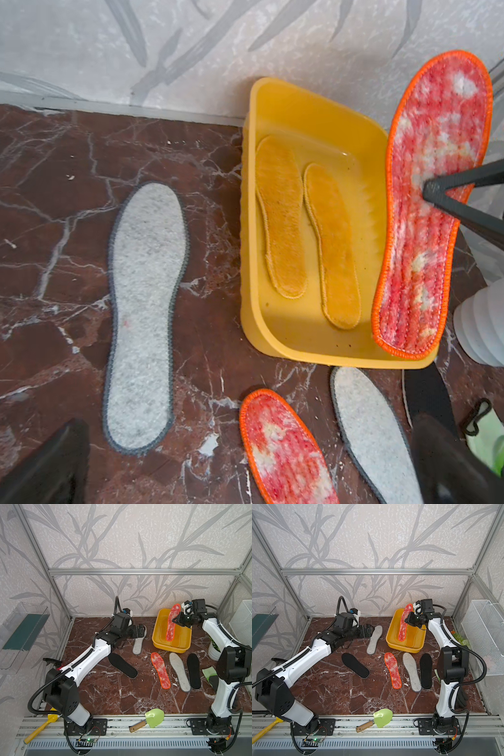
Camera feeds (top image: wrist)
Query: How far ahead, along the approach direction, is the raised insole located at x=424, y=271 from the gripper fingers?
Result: 0.167 m more.
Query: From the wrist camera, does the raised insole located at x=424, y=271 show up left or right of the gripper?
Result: The raised insole located at x=424, y=271? right.
